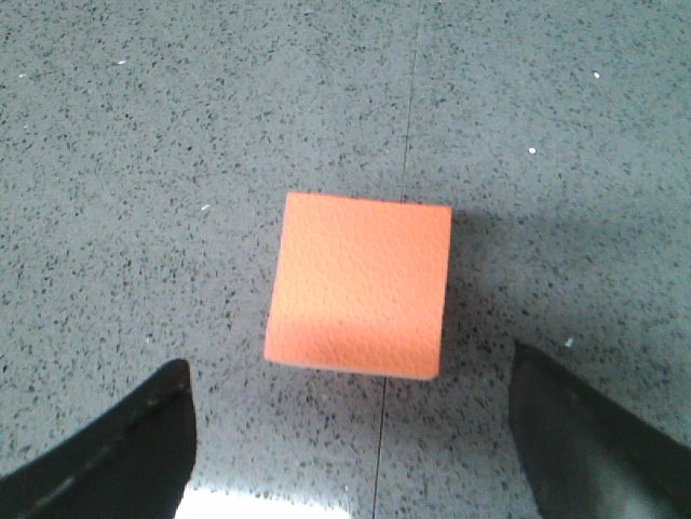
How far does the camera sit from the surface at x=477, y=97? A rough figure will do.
0.27 metres
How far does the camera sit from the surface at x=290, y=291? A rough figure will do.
0.19 metres
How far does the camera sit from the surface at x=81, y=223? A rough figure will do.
0.26 metres
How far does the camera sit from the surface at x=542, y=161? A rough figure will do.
0.26 metres
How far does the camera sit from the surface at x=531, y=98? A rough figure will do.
0.27 metres
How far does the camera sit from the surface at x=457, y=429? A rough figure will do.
0.23 metres
